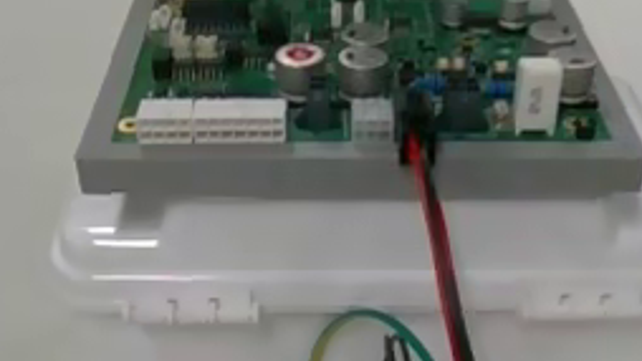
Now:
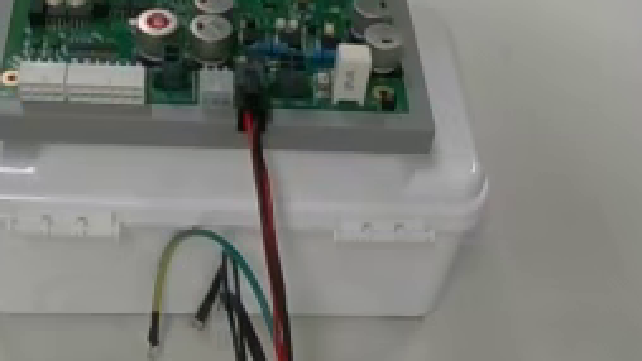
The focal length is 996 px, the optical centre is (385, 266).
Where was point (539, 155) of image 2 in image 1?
out of view
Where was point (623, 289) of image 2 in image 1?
out of view
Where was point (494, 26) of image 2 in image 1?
out of view
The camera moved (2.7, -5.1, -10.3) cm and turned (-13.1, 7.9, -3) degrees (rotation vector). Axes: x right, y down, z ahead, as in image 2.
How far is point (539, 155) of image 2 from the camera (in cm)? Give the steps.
In image 1: out of view, so can't triangulate
Depth ≈ 66.1 cm
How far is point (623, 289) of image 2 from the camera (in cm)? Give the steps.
In image 1: out of view, so can't triangulate
Depth ≈ 59.9 cm
